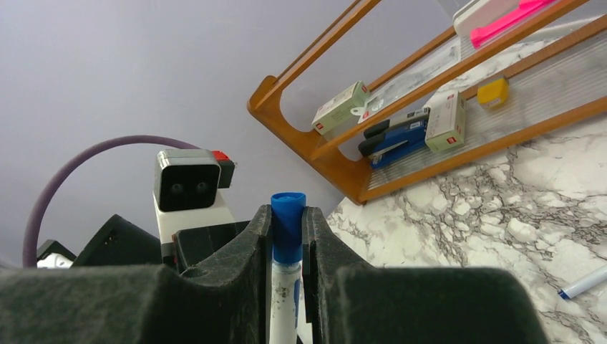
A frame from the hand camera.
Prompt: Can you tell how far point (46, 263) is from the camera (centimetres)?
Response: The camera is 41.1 cm from point (46, 263).

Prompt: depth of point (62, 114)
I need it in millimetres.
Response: 584 mm.

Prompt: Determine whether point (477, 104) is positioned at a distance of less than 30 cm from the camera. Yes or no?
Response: no

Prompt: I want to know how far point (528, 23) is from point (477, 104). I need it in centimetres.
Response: I get 22.6 cm.

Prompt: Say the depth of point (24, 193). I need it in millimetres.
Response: Roughly 598 mm from the viewpoint.

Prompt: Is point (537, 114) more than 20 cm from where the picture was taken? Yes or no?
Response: yes

